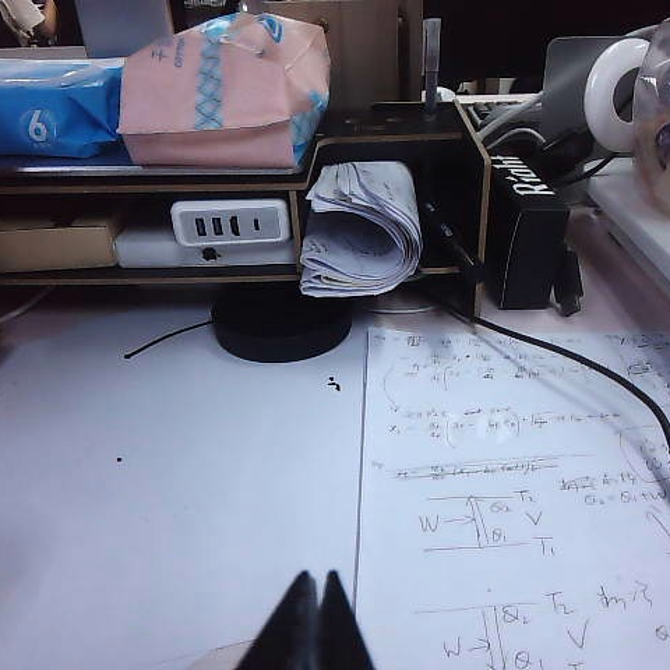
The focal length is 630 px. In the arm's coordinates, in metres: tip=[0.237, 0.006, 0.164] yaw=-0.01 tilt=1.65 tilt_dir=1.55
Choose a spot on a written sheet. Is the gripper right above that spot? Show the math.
Written sheet: at (556, 489)
Spot straight below the gripper: below the image
Gap right in the image ≈ 0.091 m
Gap up in the image ≈ 0.185 m
Image right, in the arm's axes = (cos(yaw), sin(yaw)) = (cos(-0.01), sin(-0.01)) = (1.000, -0.010)
Image up, in the arm's axes = (-sin(yaw), cos(yaw)) = (0.010, 1.000)
Move = gap right * image right + gap up * image up = 0.091 * (1.000, -0.010) + 0.185 * (0.010, 1.000) = (0.093, 0.184) m
New position = tip + move = (0.237, 0.006) + (0.093, 0.184) = (0.330, 0.190) m
Distance to move = sqrt(0.093^2 + 0.184^2) = 0.206 m
Lined up (within 0.02 m)? 0.206 >= 0.02, so no
